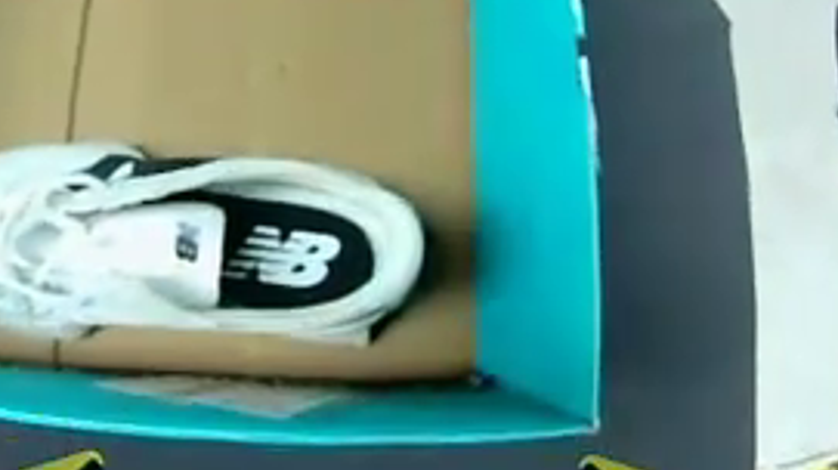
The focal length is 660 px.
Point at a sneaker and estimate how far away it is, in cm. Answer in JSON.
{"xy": [54, 242], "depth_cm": 29.1}
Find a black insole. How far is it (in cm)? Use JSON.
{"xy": [289, 252], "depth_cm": 33.5}
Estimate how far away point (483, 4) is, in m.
0.380
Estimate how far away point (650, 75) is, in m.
0.431
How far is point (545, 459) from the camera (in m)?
0.395
